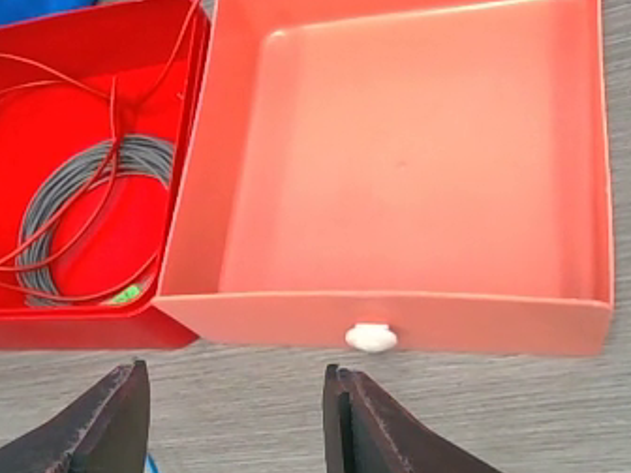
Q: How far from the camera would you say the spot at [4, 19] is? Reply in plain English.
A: It's about 19.3 inches away.
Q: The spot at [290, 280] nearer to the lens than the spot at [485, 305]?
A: Nope
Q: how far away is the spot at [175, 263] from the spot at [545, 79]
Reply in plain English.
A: It comes to 8.0 inches.
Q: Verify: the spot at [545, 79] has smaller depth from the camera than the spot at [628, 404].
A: Nope
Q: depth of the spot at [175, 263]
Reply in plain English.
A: It's 13.2 inches away.
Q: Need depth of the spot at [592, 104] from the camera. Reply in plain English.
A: About 13.8 inches from the camera.
